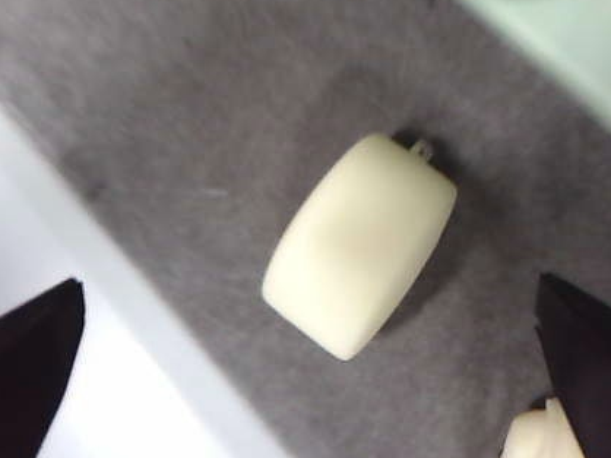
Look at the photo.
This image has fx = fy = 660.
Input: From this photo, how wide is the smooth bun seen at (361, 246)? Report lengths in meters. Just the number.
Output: 0.037
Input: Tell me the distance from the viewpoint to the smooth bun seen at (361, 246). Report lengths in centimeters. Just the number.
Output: 17.6
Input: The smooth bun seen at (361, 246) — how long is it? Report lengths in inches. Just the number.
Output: 2.7
